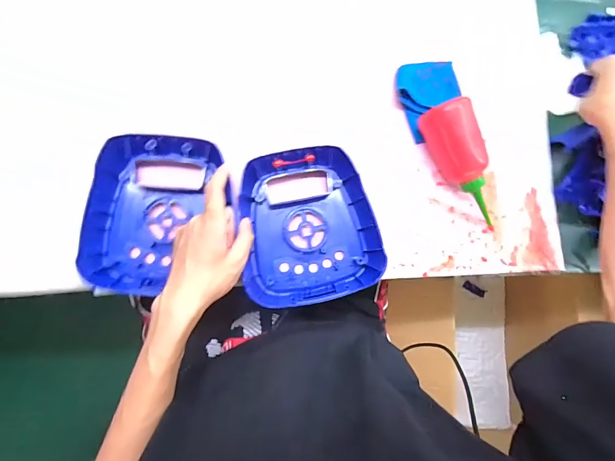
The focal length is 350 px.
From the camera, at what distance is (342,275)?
1.439ft

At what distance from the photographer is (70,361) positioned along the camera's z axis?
1.64m

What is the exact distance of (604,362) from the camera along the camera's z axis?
0.823ft

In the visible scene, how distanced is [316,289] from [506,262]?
267 millimetres

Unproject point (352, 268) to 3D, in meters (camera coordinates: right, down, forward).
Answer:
(0.056, 0.048, 0.442)

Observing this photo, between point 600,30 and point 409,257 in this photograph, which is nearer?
point 409,257

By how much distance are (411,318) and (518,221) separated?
0.51m

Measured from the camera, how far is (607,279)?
35.1cm

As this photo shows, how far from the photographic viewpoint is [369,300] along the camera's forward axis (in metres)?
0.59

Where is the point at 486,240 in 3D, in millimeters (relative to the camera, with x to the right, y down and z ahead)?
(239, 14, 470)

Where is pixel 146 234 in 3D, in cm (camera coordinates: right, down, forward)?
(-19.4, 0.4, 42.2)

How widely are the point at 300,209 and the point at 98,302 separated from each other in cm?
166.7

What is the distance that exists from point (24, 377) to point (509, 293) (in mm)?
1927

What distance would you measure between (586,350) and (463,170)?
24.7 centimetres

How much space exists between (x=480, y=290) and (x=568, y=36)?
87.3cm

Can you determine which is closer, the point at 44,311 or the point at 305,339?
the point at 305,339

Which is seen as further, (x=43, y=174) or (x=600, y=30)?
(x=43, y=174)

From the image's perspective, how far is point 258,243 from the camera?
1.433 ft

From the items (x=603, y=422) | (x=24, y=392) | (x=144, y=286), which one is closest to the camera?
(x=603, y=422)

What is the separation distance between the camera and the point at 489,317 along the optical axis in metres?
1.22

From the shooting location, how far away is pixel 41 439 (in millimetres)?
1519

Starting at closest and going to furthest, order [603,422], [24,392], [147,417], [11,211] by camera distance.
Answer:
[603,422], [147,417], [11,211], [24,392]

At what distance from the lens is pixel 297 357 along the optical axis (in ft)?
1.28
